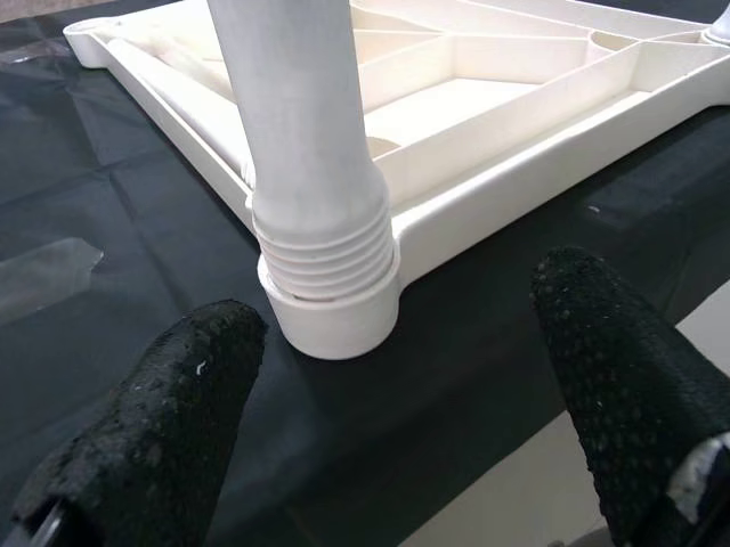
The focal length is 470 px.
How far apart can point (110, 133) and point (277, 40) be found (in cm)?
32.2

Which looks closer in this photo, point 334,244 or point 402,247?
point 334,244

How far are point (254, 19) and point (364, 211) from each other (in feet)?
0.198

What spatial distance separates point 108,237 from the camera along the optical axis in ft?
0.886

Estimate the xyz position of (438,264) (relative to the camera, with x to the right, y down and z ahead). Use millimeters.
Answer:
(32, -4, 219)

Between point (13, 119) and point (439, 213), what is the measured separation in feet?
1.346

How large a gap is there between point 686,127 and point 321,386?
0.285 m

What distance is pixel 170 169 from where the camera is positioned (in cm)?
31.7

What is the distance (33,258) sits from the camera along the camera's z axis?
0.261 m

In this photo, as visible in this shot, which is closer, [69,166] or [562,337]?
[562,337]

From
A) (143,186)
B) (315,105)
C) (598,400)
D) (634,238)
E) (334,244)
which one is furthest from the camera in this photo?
(143,186)

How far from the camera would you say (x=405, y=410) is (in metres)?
0.186

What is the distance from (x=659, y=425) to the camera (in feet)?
0.199

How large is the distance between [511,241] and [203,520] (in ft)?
0.651

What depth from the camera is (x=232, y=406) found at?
0.266ft

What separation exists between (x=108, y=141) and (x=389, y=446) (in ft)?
1.057

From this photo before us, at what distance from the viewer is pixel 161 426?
61 mm

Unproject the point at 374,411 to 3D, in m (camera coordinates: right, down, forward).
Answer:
(0.002, 0.055, 0.185)

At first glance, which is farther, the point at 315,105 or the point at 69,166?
the point at 69,166

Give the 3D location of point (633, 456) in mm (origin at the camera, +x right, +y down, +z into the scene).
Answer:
(37, 26, 64)

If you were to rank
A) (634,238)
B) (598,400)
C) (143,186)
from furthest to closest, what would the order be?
(143,186) → (634,238) → (598,400)

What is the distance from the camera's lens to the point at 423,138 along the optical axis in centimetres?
23.0

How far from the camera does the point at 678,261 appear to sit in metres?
0.248
